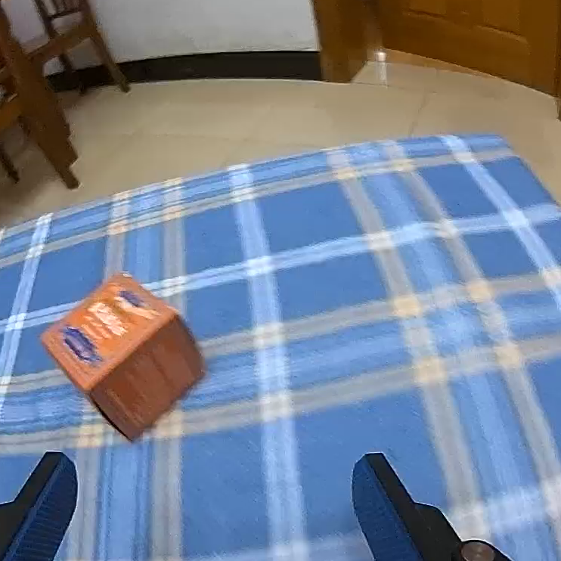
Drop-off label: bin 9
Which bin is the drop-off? Bin 9
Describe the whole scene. A small orange box sits on a blue plaid cloth with white and tan stripes, and two dark gripper fingers show at the bottom edge. Behind it are a pale tiled floor, wooden chair parts on the left, and a brown wooden door on the right.
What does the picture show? It shows a gripper's view of a small orange box on a blue plaid cloth in a room with a tiled floor.
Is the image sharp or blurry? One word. Blurry
To grasp the orange box @ column 124, row 353, what opening width is needed? Round it. Roughly 5 centimeters.
